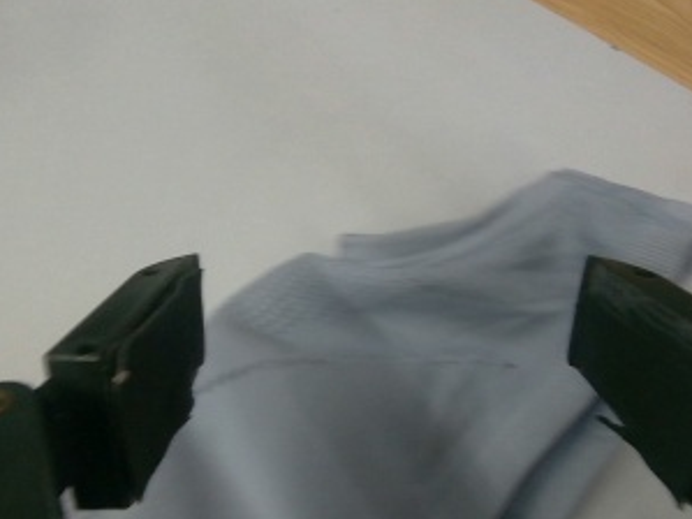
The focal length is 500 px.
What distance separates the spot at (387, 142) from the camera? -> Estimated at 23.8 centimeters.
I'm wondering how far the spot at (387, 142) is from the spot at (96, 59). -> ~19.9 centimeters
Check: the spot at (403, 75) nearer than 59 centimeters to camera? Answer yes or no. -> yes
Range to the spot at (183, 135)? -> The spot at (183, 135) sits about 26.0 centimeters away.
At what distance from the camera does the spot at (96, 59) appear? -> Approximately 30.5 centimeters.
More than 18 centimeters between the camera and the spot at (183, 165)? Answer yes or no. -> yes
